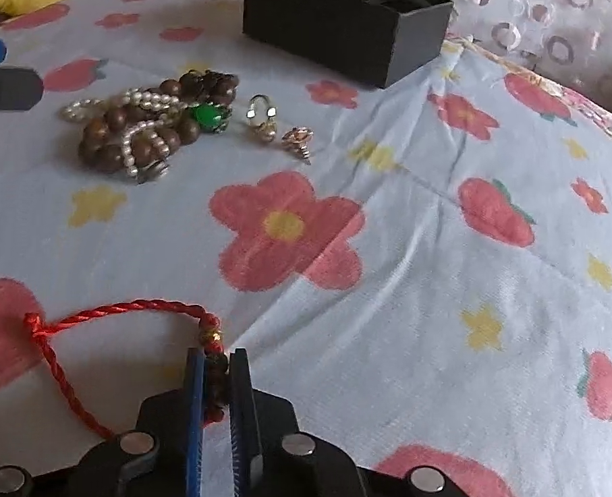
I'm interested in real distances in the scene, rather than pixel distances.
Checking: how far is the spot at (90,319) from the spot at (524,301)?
Measured point to point, the spot at (90,319) and the spot at (524,301) are 7.2 in apart.
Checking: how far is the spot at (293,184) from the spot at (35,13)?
Measured point to point, the spot at (293,184) and the spot at (35,13) are 15.4 in apart.
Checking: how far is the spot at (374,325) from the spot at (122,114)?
Measured point to point, the spot at (374,325) and the spot at (122,114) are 6.3 in apart.
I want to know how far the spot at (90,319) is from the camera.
Relative to the camera, the spot at (90,319) sits at a depth of 5.1 in.
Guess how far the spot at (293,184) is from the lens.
The camera sees the spot at (293,184) at a depth of 7.6 in.
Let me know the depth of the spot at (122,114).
The distance from the camera to the spot at (122,114) is 7.6 in.
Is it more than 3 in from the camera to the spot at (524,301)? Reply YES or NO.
YES.
